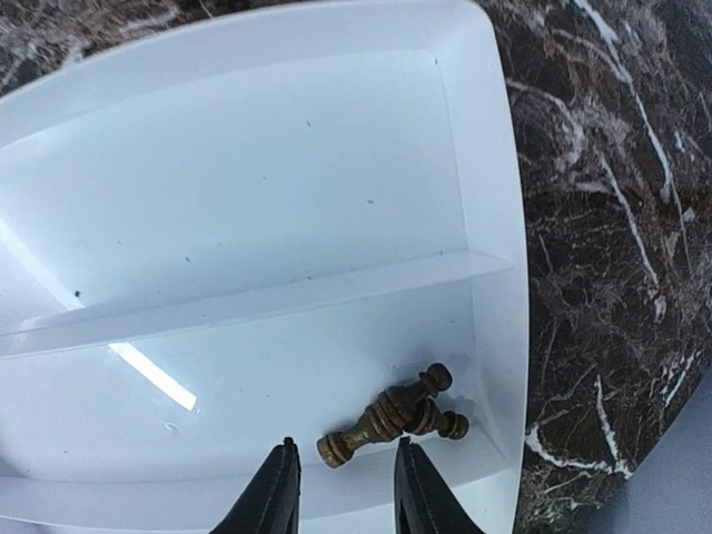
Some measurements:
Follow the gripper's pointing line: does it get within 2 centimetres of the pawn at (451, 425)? no
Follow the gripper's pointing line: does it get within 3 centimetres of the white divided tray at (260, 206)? no
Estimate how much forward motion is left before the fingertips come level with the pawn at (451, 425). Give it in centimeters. roughly 3.7 centimetres
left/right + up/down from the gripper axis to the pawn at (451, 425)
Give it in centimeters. right by 4.2 centimetres and down by 3.0 centimetres
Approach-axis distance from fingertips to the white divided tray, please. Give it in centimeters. roughly 5.9 centimetres
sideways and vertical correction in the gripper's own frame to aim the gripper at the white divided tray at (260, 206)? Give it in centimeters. left by 2.9 centimetres and up by 5.2 centimetres
